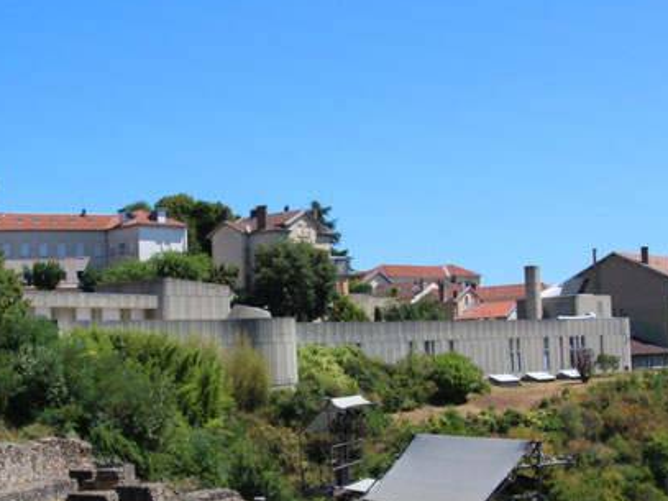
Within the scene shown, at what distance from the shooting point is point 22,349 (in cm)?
2943

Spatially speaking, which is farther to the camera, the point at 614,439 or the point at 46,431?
the point at 614,439

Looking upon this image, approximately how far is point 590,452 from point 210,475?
20384 mm

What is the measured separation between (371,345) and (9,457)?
1217 inches

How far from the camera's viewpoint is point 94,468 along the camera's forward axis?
2497cm

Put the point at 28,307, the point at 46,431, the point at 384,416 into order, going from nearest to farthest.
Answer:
1. the point at 46,431
2. the point at 28,307
3. the point at 384,416

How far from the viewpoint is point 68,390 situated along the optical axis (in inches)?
1158

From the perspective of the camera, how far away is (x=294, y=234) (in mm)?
74809

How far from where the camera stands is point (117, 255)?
77.7m

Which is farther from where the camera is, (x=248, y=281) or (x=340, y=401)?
(x=248, y=281)

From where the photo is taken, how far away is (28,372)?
28.4 metres

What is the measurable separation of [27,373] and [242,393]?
44.5ft

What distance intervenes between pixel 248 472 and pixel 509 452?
1777 centimetres

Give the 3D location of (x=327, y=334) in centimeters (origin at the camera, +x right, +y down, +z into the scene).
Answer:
(-35, 394, 5037)

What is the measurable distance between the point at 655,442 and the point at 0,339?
30089 millimetres

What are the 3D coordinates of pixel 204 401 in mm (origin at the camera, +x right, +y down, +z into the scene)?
(-4535, 5290, 36992)

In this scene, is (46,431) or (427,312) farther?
(427,312)

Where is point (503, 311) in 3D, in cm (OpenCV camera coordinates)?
(1151, 428, 7606)

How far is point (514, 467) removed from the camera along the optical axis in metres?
15.3

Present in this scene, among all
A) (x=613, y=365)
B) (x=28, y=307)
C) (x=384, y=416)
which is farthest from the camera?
(x=613, y=365)

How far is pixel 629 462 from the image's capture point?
46544 millimetres

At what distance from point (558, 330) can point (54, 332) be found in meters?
37.9

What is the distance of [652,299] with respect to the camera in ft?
248
